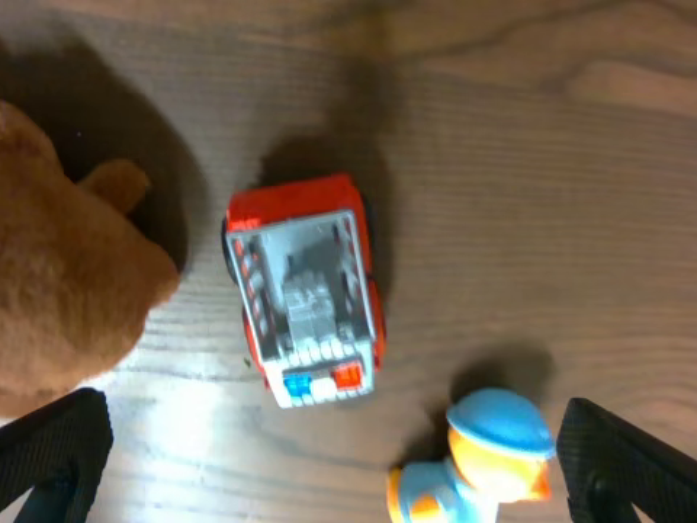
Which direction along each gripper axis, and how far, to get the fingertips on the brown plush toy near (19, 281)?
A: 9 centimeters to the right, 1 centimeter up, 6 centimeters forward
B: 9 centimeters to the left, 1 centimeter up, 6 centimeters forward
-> B
